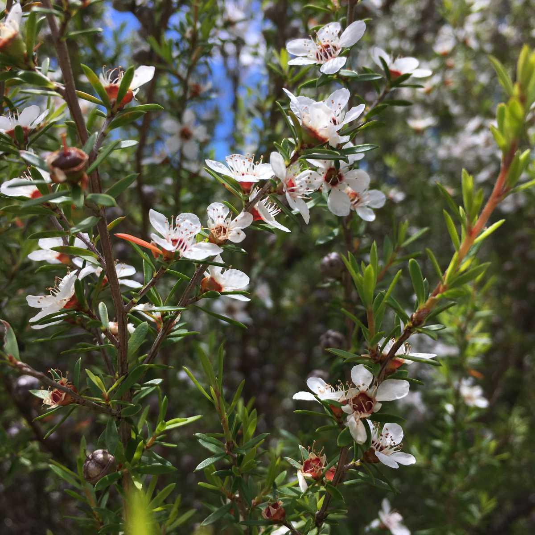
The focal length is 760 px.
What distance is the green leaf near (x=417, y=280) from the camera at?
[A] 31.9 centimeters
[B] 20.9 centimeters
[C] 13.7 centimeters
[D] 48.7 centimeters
C
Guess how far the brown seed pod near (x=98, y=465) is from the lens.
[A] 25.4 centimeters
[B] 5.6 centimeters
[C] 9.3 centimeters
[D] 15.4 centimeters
D
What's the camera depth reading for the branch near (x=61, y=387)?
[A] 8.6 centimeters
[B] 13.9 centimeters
B
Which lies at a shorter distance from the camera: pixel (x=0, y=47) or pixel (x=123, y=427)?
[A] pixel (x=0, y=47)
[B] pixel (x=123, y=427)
A
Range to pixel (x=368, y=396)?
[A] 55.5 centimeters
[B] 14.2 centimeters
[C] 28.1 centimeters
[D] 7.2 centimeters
B
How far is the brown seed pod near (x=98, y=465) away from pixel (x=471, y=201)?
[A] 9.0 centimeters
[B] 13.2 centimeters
A
